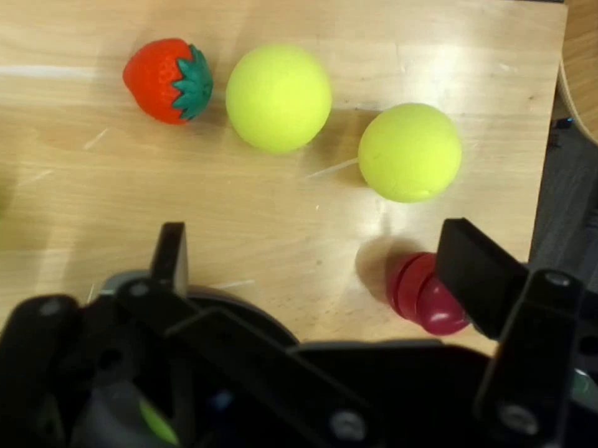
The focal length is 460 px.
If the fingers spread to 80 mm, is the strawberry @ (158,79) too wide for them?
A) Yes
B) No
B) No
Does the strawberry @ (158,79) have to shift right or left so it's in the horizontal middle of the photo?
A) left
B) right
B) right
